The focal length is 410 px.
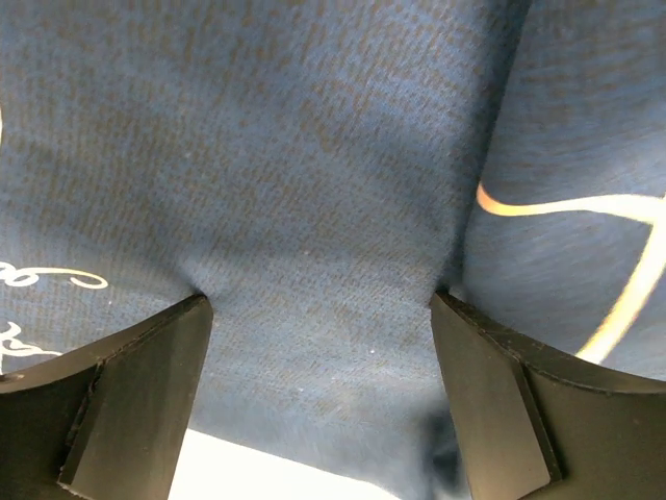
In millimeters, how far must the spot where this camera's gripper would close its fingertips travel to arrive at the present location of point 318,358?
30

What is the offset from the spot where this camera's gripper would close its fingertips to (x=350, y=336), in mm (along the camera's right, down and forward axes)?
(11, 14, 4)

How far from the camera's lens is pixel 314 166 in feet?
0.35

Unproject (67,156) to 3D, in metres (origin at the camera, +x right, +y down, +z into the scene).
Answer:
(-0.069, -0.025, 0.104)

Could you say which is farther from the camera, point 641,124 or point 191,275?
point 191,275

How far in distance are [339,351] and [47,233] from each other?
4.17 inches

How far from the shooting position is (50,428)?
0.07m

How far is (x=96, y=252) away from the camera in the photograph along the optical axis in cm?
12.6

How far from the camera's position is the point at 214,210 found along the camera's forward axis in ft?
0.38

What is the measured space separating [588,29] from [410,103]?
3.6cm

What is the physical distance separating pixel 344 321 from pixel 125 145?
0.09m

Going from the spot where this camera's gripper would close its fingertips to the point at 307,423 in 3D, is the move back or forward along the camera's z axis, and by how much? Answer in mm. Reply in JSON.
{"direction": "forward", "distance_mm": 47}

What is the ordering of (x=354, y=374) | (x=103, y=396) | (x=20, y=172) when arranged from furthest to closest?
1. (x=354, y=374)
2. (x=20, y=172)
3. (x=103, y=396)

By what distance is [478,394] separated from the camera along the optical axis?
0.334 ft

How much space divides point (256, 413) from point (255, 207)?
118mm

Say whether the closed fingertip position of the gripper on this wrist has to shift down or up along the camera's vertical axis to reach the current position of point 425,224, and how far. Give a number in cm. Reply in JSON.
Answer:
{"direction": "up", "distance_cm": 2.5}

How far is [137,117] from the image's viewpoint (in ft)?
0.32

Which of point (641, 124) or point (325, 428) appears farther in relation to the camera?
point (325, 428)

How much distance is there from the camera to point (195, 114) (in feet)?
0.32

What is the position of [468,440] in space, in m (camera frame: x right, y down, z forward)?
(0.036, 0.050, 0.109)

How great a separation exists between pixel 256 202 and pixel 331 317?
2.10 inches

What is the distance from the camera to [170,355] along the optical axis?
112mm

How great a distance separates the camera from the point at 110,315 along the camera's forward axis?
5.77 inches

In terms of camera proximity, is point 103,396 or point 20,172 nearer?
point 103,396

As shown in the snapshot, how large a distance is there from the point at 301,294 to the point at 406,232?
4.2cm

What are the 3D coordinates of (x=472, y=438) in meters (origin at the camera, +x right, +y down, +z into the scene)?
(0.036, 0.048, 0.106)

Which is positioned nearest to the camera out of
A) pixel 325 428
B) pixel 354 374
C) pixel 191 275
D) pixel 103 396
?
pixel 103 396
